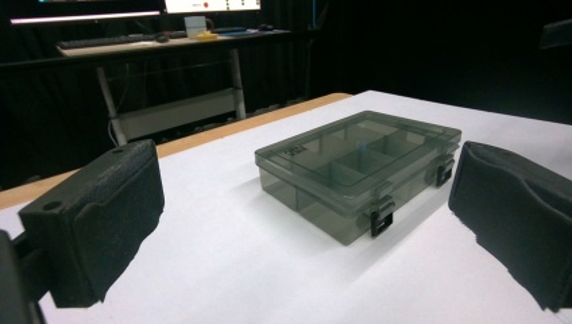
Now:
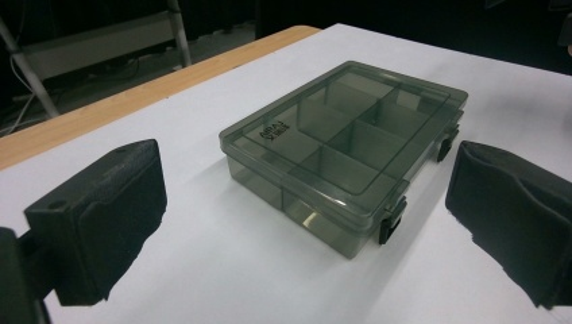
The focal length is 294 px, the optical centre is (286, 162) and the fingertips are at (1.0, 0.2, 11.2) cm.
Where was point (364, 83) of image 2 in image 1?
[377, 126]
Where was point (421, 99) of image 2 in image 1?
[425, 138]
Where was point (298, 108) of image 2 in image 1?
[320, 140]
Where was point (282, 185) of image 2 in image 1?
[296, 184]
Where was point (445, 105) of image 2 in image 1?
[437, 139]
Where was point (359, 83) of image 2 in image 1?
[372, 126]
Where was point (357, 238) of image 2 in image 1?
[348, 221]
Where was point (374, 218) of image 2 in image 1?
[360, 203]
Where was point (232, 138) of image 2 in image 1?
[266, 156]
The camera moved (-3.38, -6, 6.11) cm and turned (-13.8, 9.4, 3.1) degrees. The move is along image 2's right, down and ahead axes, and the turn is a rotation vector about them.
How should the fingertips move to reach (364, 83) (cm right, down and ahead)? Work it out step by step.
In image 1: (377, 126)
Lens distortion: small
Without the rotation = (377, 126) rotated by (13.8, -9.4, -3.1) degrees = (326, 49)
Parallax in x = 326 - 364 = -38 px
Pixels from centre = 326 - 286 = 40 px
Depth = (focal length * move right - pixels from centre * move ahead) / parallax = (294 * (-3.38) - 40 * 6.11) / (-38) = (-993.72 - 244.4) / (-38) = -1238.12 / (-38) = 32.6 cm
Right of the camera: about 8.8 cm
Down from the camera: about -8.8 cm
From the fingertips = (right, down, depth) - fingertips = (8.8, -8.8, 32.6) - (1.0, 0.2, 11.2) = (7.8, -9.0, 21.4) cm
If I closed now, would that point be between the fingertips? no
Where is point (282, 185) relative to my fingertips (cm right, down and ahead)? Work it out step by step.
In image 1: (296, 184)
Lens distortion: small
Without the rotation = (296, 184) rotated by (13.8, -9.4, -3.1) degrees = (246, 113)
Parallax in y = 113 - 185 = -72 px
Pixels from centre = 113 - 162 = -49 px
Depth = (focal length * move down - pixels from centre * move ahead) / parallax = (294 * (-6) - (-49) * 6.11) / (-72) = (-1764 - (-299.39)) / (-72) = -1464.61 / (-72) = 20.3 cm
Right of the camera = (x - centre x) * depth / focal length = (282 - 286) * 20.3 / 294 = -0.3 cm
Down from the camera = (y - centre y) * depth / focal length = (185 - 162) * 20.3 / 294 = 1.6 cm
From the fingertips = (right, down, depth) - fingertips = (-0.3, 1.6, 20.3) - (1.0, 0.2, 11.2) = (-1.3, 1.4, 9.1) cm
If I closed now, would that point be between the fingertips? no
